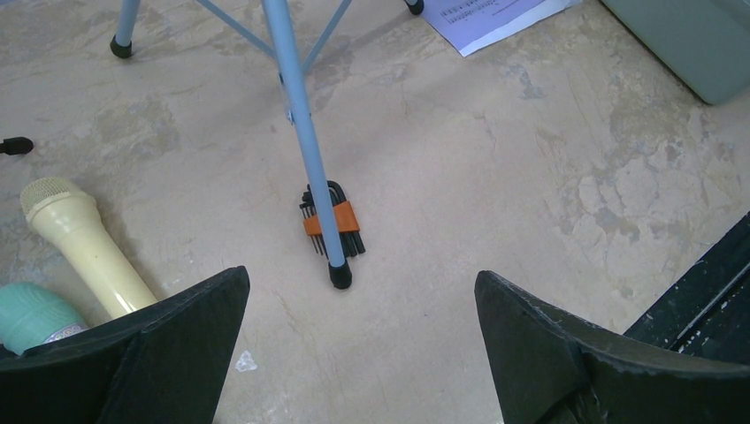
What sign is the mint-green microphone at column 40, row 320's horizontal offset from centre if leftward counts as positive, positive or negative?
positive
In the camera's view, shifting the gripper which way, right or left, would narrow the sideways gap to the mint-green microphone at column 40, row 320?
left
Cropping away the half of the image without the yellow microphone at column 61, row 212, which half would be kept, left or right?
left
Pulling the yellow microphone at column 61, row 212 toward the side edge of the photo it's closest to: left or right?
left
